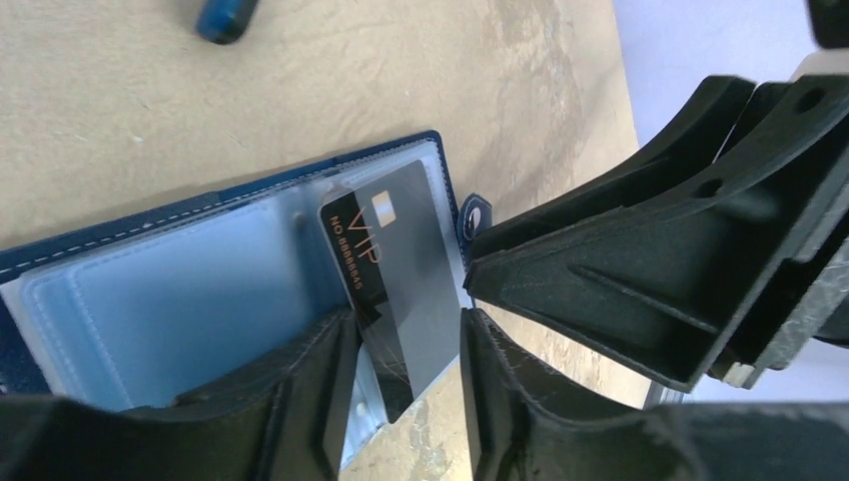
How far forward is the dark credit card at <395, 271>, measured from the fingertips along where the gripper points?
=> About 2.0 centimetres
